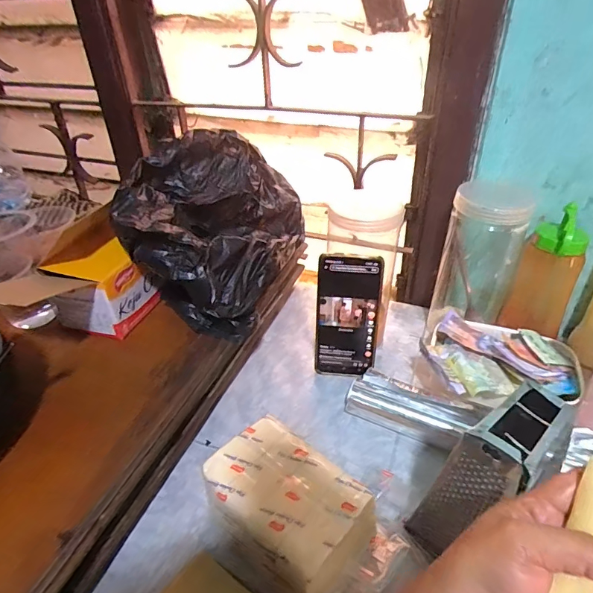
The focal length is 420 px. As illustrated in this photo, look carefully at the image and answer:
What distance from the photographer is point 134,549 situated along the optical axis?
0.393 meters

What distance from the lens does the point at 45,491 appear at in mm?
351

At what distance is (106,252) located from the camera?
1.762 ft

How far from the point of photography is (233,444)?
0.394m

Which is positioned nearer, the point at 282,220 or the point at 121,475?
the point at 121,475

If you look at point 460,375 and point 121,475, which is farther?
point 460,375

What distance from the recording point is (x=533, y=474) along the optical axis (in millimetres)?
271

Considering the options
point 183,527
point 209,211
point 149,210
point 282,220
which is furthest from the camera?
point 282,220

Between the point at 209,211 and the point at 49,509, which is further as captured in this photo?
the point at 209,211

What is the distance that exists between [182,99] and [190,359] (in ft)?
1.622

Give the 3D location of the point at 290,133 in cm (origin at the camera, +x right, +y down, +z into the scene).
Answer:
(-1.0, -26.9, 69.8)

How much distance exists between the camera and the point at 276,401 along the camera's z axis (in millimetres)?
533

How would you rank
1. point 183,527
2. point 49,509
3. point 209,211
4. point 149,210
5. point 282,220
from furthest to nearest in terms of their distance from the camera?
1. point 282,220
2. point 209,211
3. point 149,210
4. point 183,527
5. point 49,509

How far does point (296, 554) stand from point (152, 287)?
360mm

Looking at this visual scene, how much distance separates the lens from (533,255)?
531mm

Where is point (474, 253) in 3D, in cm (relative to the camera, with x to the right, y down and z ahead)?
(25.7, -6.2, 61.0)

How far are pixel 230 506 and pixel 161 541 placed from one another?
102mm

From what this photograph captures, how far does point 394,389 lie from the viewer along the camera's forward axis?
1.673 ft

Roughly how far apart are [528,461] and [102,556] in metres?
0.348

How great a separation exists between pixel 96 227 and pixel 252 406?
28.7 centimetres

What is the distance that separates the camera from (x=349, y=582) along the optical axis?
31.3 centimetres

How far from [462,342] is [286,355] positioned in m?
0.233

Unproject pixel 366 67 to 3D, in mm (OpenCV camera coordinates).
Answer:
(100, -325, 599)
